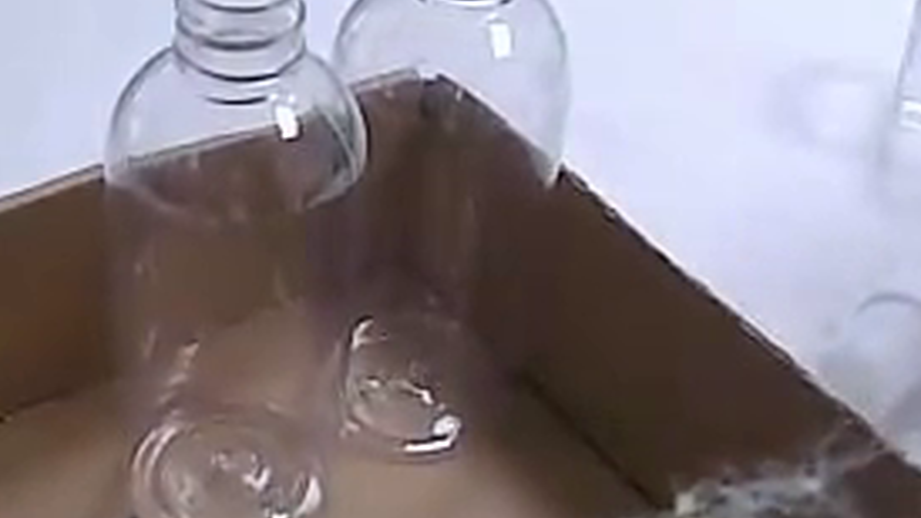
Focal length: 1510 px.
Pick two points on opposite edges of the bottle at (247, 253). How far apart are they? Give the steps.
Real size ~ 4.1 cm
Edges: (112, 253), (347, 253)
Size in the image = 347 - 112 = 235 px
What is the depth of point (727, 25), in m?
0.430
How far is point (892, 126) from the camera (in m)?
0.397
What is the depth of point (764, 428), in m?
0.267
